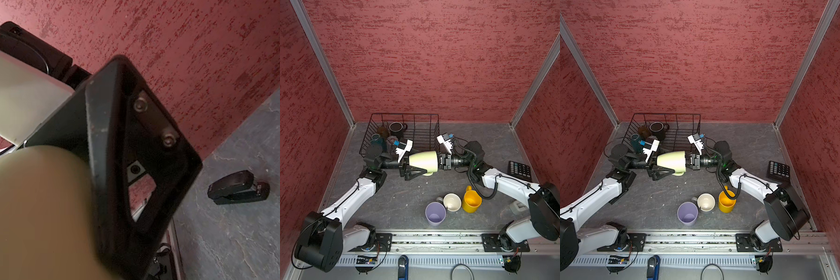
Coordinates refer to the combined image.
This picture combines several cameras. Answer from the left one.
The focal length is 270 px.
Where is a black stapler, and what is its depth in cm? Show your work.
Position in the image: (237, 188)
Edge pixels: (207, 189), (269, 184)
Apparent span = sqrt((269 - 207)^2 + (189 - 184)^2) = 62 px
Real span: about 10.3 cm
Distance from the camera = focal length * real span / apparent span = 270 * 10.3 / 62 = 44.9 cm
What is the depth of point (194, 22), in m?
0.574
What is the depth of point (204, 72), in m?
0.618
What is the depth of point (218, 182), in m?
0.490
